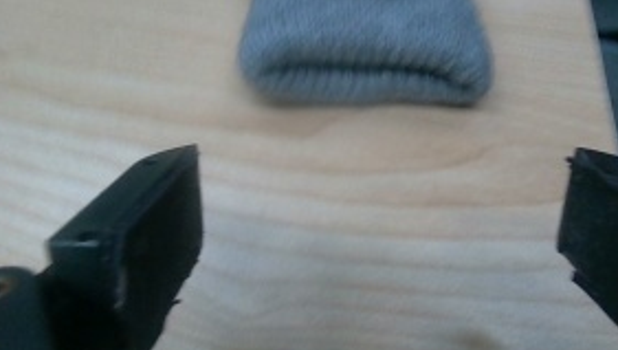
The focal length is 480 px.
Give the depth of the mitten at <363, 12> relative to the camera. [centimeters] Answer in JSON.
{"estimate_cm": 15.4}
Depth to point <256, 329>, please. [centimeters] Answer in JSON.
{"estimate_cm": 12.3}
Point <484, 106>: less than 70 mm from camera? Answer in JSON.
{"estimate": false}
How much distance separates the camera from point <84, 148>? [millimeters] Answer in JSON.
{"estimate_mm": 162}
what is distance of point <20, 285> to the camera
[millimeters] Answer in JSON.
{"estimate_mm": 64}
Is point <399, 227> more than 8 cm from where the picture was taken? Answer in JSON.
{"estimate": true}
